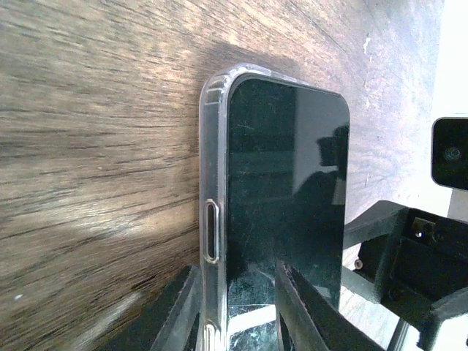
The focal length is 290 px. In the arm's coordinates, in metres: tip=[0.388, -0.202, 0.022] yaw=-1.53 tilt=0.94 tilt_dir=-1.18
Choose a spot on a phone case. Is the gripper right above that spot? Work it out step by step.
Phone case: at (216, 89)
Where the gripper would land: (238, 282)
Error right in the image ≈ -0.004 m
Error up in the image ≈ 0.062 m
Image right, in the arm's axes = (cos(yaw), sin(yaw)) = (cos(-1.53), sin(-1.53)) = (0.041, -0.999)
Image up, in the arm's axes = (-sin(yaw), cos(yaw)) = (0.999, 0.041)
Move = error right × image right + error up × image up = -0.004 × (0.041, -0.999) + 0.062 × (0.999, 0.041) = (0.062, 0.007) m
Goal = tip + move = (0.388, -0.202) + (0.062, 0.007) = (0.450, -0.195) m
Length of the move = √(0.062² + 0.007²) = 0.062 m
Lined up (within 0.02 m)? 0.062 ≥ 0.02, so no
